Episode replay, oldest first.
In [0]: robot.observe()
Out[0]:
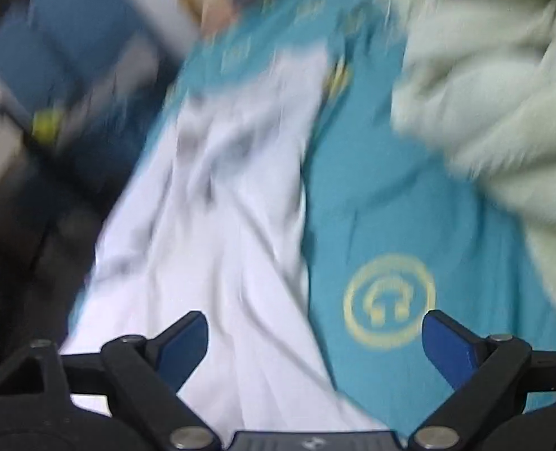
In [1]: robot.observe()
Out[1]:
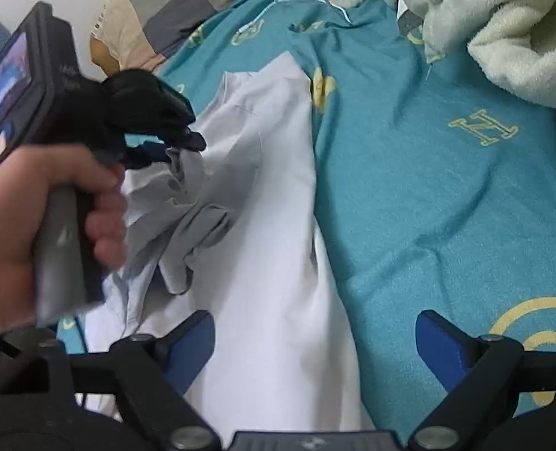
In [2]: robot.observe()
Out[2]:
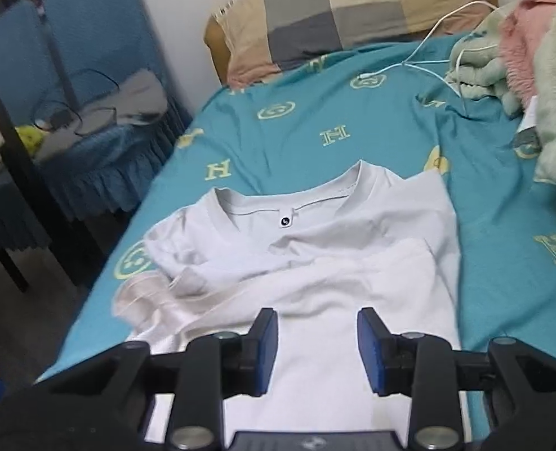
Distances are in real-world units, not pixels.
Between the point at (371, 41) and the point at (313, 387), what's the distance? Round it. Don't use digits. Eighty-five centimetres
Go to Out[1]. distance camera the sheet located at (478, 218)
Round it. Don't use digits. Twenty-five centimetres
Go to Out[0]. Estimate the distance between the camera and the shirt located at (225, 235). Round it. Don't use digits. Forty-three centimetres
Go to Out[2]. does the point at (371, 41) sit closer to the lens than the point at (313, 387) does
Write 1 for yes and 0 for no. 0
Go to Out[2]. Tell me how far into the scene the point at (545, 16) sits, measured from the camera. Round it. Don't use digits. Forty-two centimetres
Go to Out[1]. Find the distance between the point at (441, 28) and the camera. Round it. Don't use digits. Twenty-six centimetres
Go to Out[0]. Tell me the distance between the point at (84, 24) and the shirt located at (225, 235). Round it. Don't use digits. One hundred thirty-six centimetres
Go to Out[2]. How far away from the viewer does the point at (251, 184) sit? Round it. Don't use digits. Fifty-eight centimetres
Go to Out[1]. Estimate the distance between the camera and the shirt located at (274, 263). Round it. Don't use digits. Twenty-seven centimetres
